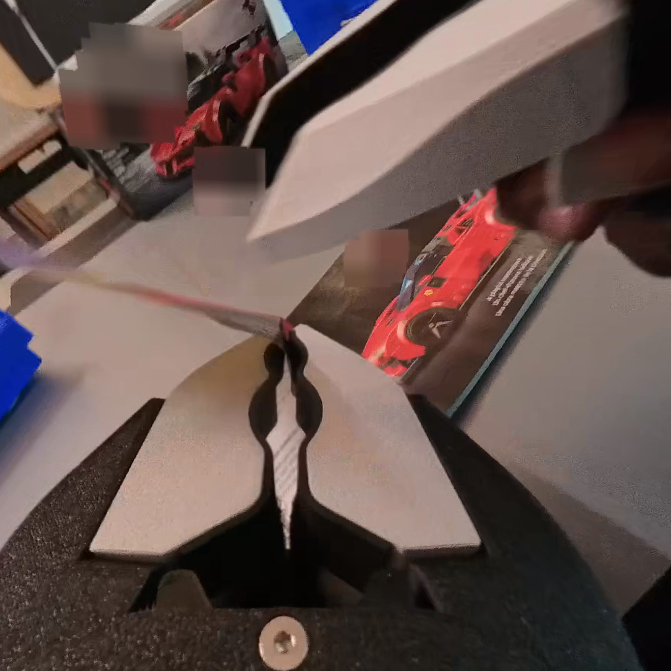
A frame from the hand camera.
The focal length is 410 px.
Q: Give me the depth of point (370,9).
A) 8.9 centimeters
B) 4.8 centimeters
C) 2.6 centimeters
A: A
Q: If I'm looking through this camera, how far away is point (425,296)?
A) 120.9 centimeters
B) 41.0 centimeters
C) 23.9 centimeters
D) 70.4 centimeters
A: C
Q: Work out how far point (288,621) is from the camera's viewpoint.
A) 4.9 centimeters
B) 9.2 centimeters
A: A
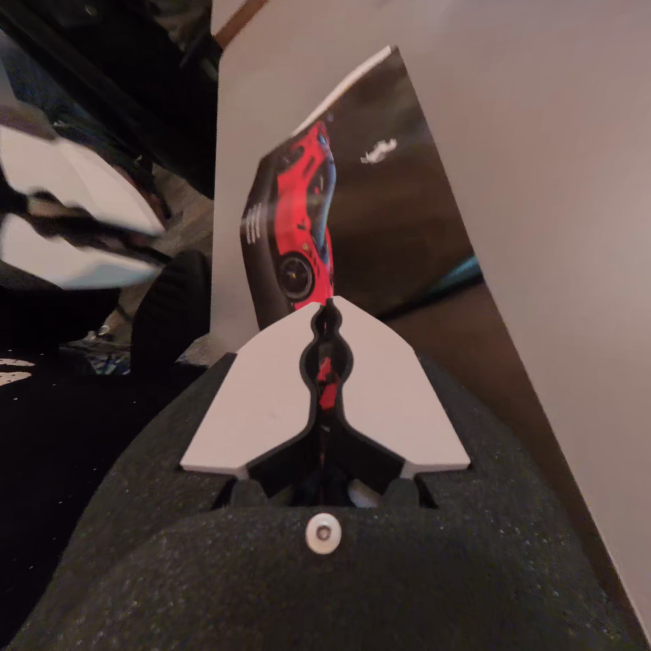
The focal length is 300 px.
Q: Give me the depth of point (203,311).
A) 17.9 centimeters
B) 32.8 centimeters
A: B
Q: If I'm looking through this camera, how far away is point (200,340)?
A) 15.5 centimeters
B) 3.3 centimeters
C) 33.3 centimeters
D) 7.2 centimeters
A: C
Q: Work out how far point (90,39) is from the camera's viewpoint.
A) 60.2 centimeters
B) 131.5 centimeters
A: A
